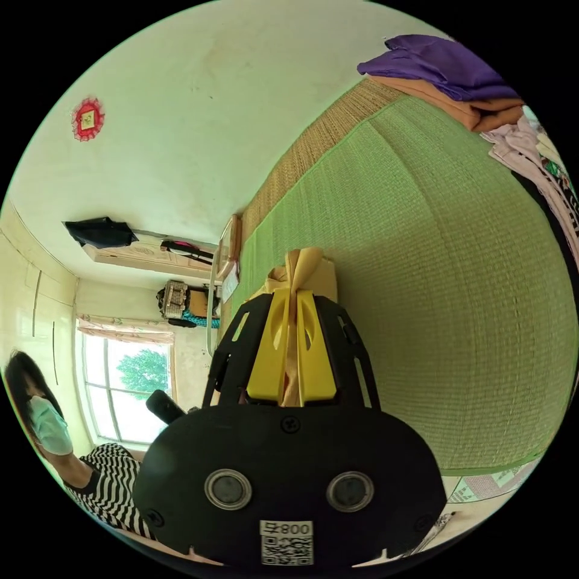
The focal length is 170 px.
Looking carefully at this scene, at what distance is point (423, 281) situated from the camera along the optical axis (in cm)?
18.5

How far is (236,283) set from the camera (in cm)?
81.6

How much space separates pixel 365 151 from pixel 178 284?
2.31m

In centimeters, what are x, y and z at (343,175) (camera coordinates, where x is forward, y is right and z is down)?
(31.5, 11.5, -26.6)

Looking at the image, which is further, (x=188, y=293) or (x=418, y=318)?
(x=188, y=293)

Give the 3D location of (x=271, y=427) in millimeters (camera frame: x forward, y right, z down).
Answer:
(43, -6, 42)

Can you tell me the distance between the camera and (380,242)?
243 millimetres

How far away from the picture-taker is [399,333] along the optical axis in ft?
0.67

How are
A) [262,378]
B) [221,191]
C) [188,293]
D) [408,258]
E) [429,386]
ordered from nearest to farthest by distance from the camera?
[262,378] < [429,386] < [408,258] < [221,191] < [188,293]

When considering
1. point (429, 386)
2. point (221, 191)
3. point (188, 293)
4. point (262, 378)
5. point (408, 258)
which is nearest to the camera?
point (262, 378)

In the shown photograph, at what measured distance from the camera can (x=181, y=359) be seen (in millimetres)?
2262

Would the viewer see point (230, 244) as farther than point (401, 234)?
Yes

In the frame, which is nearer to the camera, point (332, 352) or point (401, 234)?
point (332, 352)

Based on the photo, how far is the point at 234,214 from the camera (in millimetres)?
903

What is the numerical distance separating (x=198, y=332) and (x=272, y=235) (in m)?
2.52

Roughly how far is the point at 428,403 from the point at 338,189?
16.48 inches

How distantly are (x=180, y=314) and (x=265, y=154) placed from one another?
2094 millimetres

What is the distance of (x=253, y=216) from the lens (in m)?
0.76

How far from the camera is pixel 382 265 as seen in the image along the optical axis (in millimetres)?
239

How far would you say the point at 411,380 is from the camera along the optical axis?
0.18 m

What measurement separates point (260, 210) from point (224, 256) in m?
0.41

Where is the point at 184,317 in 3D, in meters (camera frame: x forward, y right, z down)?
(2.026, -1.455, 0.308)

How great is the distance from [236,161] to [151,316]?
8.662ft
